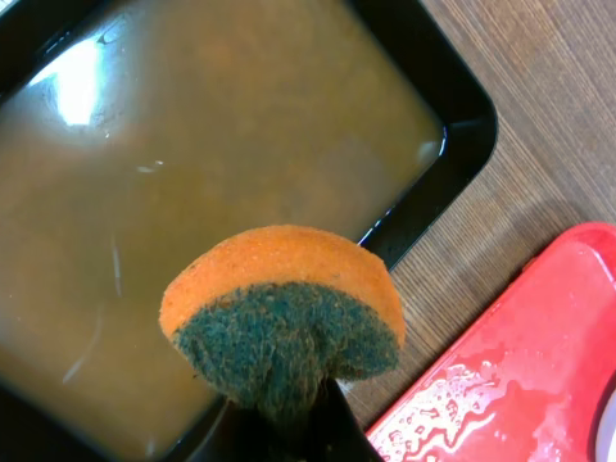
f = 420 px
(1) Along the viewing direction, how far away is the spot at pixel (371,320)?
Solution: 7.7 cm.
(2) the depth at the spot at pixel (517,377)?
Solution: 29.0 cm.
(3) Need the closer of the spot at pixel (385,394) and the spot at pixel (19,155) to the camera.
Solution: The spot at pixel (19,155).
(4) Would you say the spot at pixel (422,202) is behind the spot at pixel (380,359), depth-wise, from the camera's view?
Solution: Yes.
